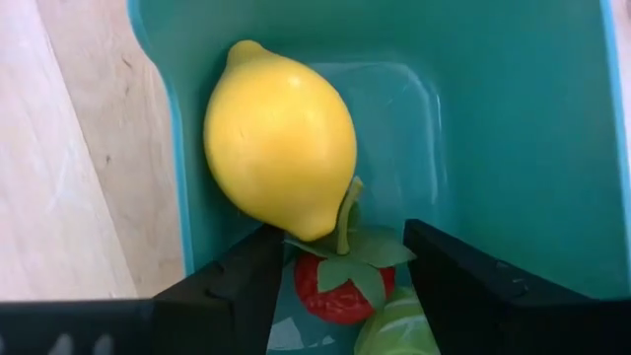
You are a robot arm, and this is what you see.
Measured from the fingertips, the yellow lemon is 0.049 metres away.
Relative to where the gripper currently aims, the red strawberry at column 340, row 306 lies 0.003 metres to the left and 0.015 metres down.
